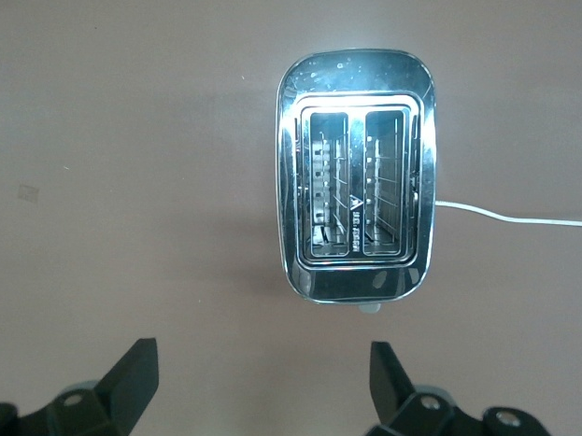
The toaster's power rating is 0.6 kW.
[request] Could you estimate how far the spot at (43, 77) is from the camera (inches)?
[reply] ~20.2 inches
[request] For this photo, is the spot at (231, 119) or the toaster at pixel (356, 175) closer to the camera?
[reply] the toaster at pixel (356, 175)
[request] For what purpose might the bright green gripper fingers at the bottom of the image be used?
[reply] The gripper fingers are black rather than bright green, and they might be used to grasp objects.
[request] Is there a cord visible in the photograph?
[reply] Yes, there is.
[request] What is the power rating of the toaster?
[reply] 0.6 kW
[request] Depth reading at the spot at (341, 197) (inches)?
[reply] ~15.3 inches
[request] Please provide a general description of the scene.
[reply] A shiny metallic toaster with two empty slots is viewed from above on a plain, brownish-grey surface. A white cord extends from it towards the right edge of the image. Two dark gripper fingers are visible along the bottom edge.
